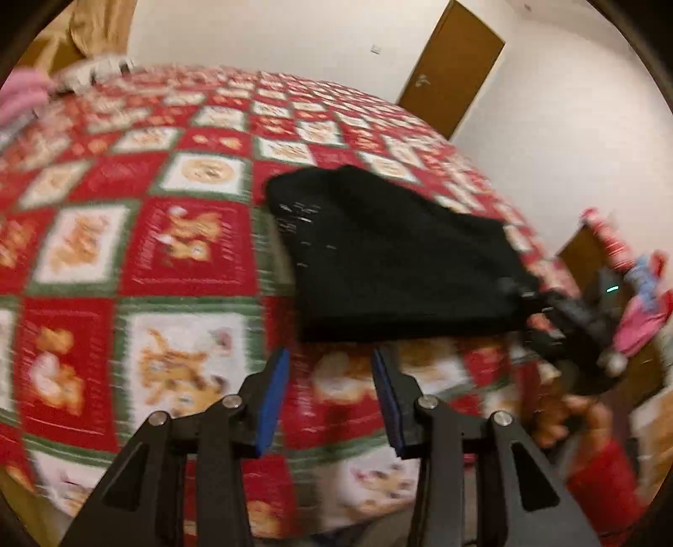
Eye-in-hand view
* **the spot at (217, 296) to the can located at (420, 306) straight line:** not visible
* **the spot at (294, 177) depth estimate:** 8.0 inches
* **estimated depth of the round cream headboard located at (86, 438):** no round cream headboard in view
* **the spot at (326, 455) range from camera:** 4.8 inches
